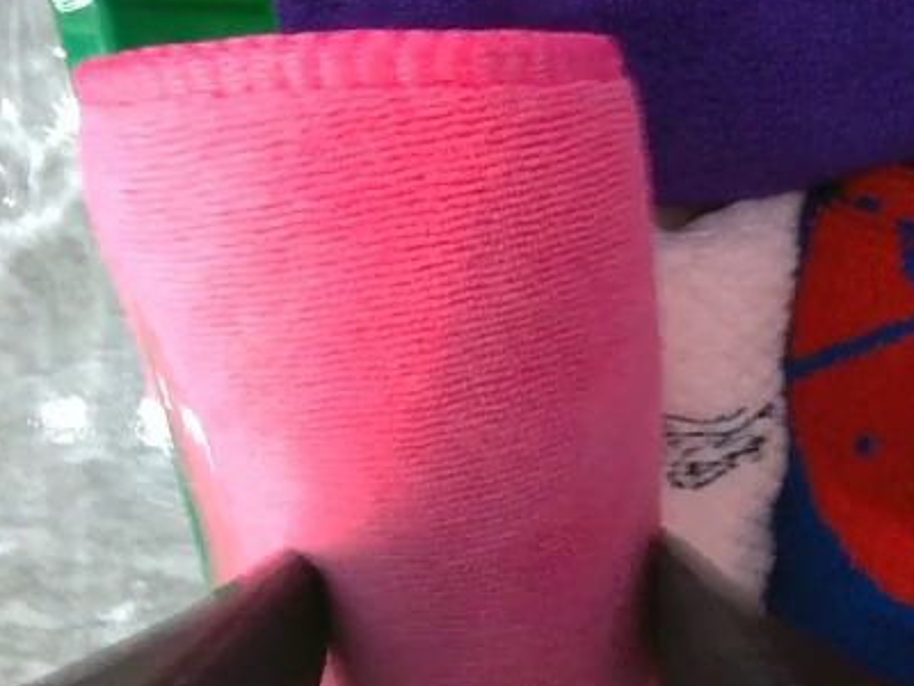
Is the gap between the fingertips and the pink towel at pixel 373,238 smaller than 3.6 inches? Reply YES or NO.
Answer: YES
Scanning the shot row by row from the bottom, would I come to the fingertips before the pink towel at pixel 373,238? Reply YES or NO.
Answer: YES
